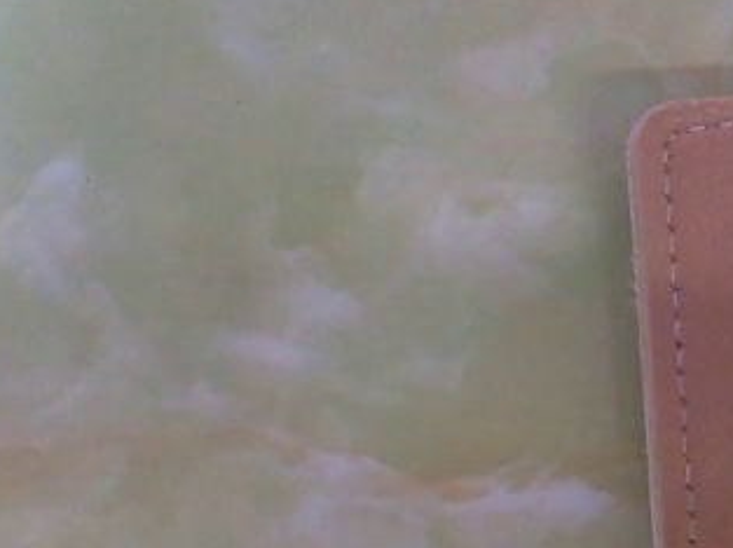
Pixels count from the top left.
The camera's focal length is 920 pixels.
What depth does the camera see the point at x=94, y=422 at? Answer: 4.2 in
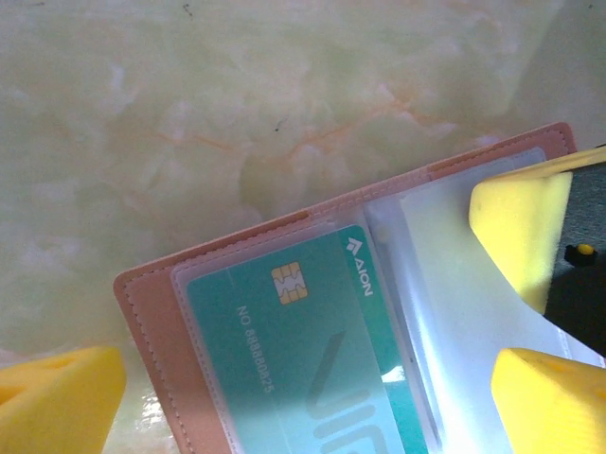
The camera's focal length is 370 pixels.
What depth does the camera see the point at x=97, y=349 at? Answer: 3.4 in
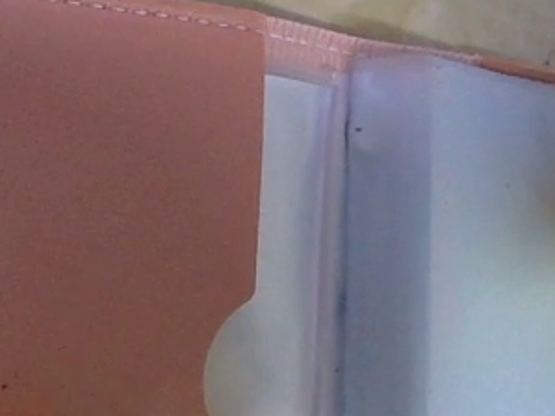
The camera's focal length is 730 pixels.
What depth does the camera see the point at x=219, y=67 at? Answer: 4.1 in
